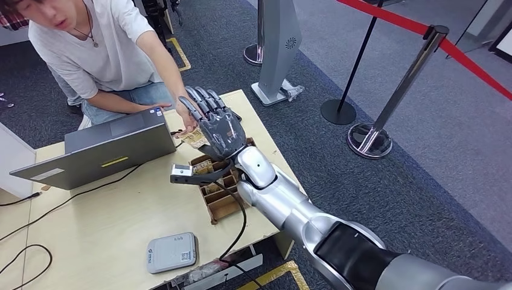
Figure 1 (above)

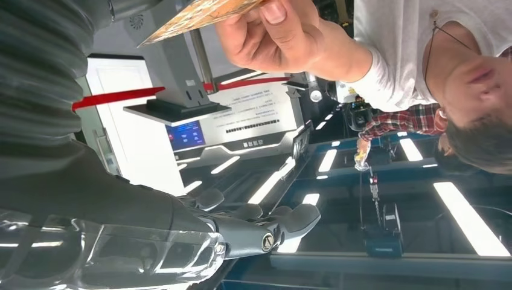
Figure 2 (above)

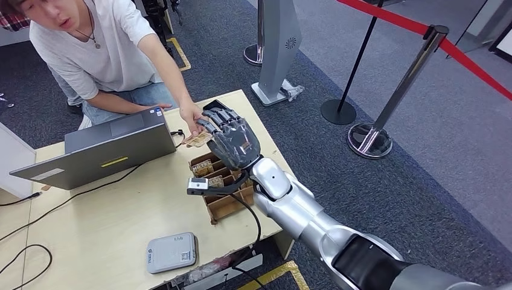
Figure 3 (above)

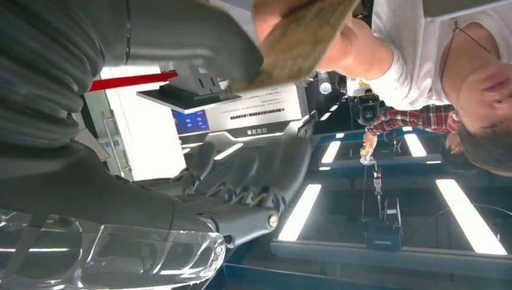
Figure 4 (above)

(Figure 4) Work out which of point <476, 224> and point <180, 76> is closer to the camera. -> Point <180, 76>
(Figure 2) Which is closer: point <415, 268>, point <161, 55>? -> Point <161, 55>
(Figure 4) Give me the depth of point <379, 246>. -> 2.09m
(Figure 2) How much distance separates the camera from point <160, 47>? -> 1.25m
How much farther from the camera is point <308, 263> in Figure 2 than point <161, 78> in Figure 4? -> 1.01m
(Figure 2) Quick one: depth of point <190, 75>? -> 1.34m
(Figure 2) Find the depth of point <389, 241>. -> 2.00m
